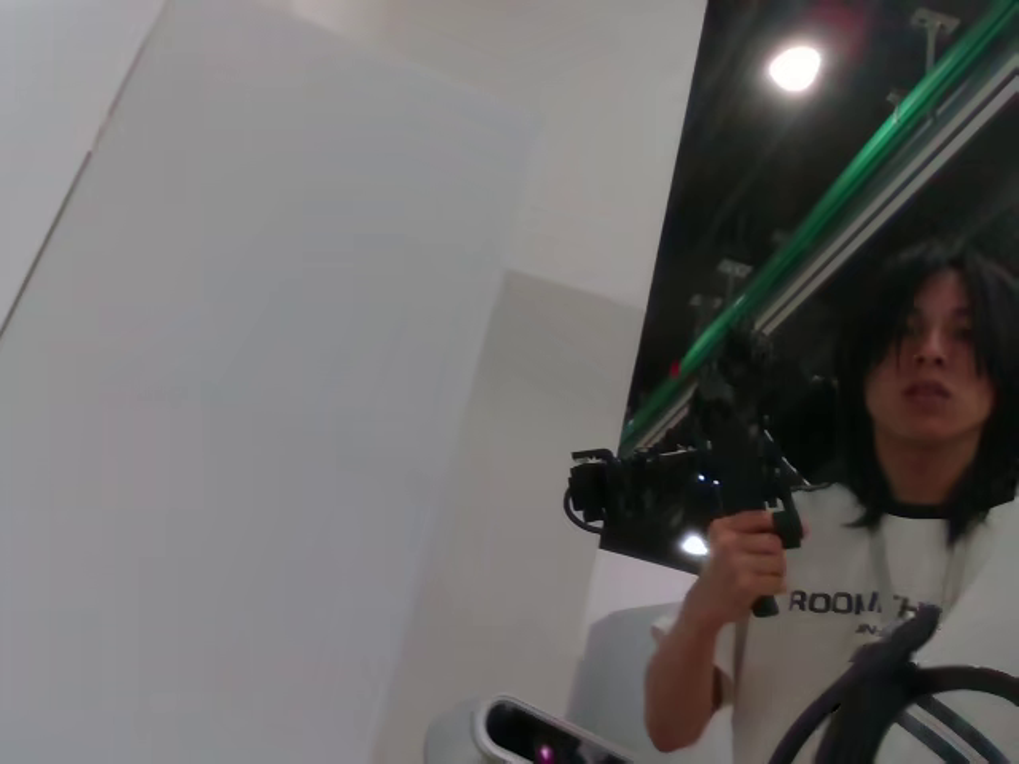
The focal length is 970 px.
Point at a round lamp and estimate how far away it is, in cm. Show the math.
Pixel: (795, 67)
Opposite edges: (782, 51), (814, 84)
Span in the image = sqrt((814 - 782)**2 + (84 - 51)**2) = 46 px
True span ~ 18.8 cm
Depth = focal length * true span / span in the image = 970 * 18.8 / 46 = 396.4 cm
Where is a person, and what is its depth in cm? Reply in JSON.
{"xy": [892, 527], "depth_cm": 101.9}
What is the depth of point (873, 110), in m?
3.982
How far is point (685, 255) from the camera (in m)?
5.454
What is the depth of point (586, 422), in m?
2.118
